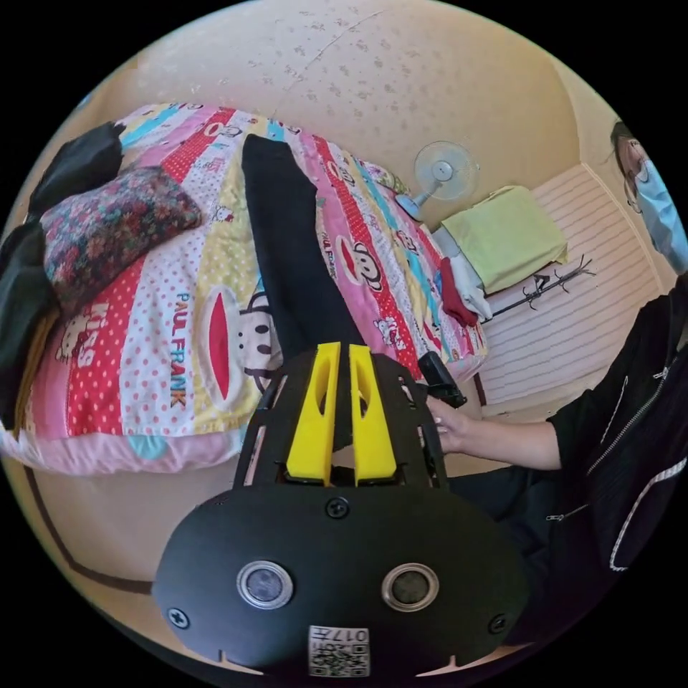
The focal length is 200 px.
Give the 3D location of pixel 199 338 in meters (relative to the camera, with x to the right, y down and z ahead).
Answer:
(-0.233, -0.020, 0.272)

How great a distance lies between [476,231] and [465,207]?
0.404m

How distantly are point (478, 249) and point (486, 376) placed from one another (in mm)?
1686

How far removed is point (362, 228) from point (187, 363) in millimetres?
773

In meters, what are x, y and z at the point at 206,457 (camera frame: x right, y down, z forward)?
(-0.221, 0.167, 0.247)

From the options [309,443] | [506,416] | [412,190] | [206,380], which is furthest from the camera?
[506,416]

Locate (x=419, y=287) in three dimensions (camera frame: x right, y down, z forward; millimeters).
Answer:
(320, -280, 827)

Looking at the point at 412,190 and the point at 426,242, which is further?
the point at 412,190

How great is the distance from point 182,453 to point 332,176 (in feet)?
3.967

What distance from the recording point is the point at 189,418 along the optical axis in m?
0.227

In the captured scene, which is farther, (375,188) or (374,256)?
(375,188)

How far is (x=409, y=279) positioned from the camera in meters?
0.806

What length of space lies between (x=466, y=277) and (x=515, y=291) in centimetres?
159.7

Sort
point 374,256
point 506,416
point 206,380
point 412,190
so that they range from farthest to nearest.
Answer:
point 506,416, point 412,190, point 374,256, point 206,380

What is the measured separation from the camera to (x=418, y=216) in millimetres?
1313

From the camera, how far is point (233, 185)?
40.4 cm

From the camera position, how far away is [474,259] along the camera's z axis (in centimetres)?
186.6

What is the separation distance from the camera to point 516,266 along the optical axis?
1.576m

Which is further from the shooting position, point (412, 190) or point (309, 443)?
point (412, 190)

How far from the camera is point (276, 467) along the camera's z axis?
0.061m

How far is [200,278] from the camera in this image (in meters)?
0.302

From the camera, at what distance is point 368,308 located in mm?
551

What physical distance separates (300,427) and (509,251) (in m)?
2.575
